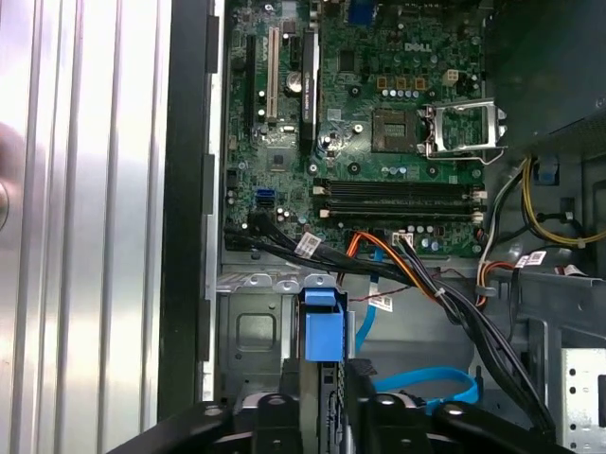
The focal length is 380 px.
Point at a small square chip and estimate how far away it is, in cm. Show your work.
Pixel: (394, 127)
Edges: (393, 152), (395, 110)
Apparent size = √((395 - 393)² + (152 - 110)²) = 42 px
True size ≈ 4.0 cm
Distance from the camera = focal length × true size / apparent size = 380 × 4.0 / 42 = 36.2 cm
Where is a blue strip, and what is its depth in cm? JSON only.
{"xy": [432, 374], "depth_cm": 24.0}
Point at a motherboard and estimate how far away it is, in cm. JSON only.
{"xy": [333, 79], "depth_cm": 35.8}
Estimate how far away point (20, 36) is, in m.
0.369
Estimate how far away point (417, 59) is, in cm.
35.4
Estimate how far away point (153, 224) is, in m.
0.364
